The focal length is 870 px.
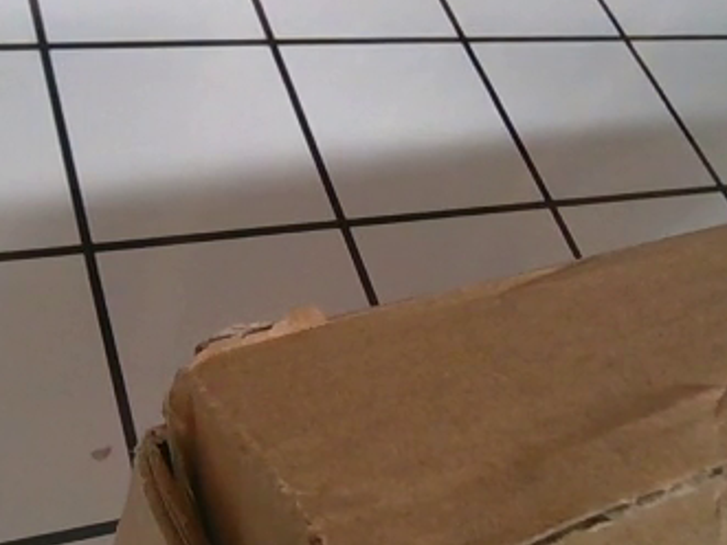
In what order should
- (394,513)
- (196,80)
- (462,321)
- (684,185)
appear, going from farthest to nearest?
(684,185)
(196,80)
(462,321)
(394,513)

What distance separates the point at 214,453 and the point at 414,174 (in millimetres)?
279

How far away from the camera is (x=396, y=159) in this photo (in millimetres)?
373

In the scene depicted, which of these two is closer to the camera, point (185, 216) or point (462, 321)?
point (462, 321)

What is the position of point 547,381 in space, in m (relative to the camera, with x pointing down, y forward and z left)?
(0.014, 0.113, -0.023)

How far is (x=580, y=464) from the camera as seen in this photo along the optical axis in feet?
0.332

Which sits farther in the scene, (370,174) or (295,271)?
(370,174)

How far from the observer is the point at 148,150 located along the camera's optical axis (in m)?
0.332

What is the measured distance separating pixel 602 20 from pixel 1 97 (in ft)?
1.031

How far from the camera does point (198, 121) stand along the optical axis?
1.143 ft

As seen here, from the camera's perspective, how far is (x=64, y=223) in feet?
0.988

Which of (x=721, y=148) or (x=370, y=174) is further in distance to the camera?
(x=721, y=148)

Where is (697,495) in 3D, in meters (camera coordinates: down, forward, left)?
(0.027, 0.109, -0.040)

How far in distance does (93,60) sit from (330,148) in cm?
10.3

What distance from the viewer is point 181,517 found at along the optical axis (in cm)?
10.6

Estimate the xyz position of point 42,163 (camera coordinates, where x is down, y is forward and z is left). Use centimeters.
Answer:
(-4.0, 31.2, 11.8)

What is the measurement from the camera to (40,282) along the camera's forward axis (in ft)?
0.935

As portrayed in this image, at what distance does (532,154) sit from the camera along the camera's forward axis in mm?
402

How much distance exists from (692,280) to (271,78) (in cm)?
26.7

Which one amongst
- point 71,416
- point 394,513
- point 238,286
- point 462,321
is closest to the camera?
point 394,513

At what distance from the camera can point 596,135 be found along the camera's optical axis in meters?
0.425

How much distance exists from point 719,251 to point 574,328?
39mm

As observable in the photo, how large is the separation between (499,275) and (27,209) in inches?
7.22
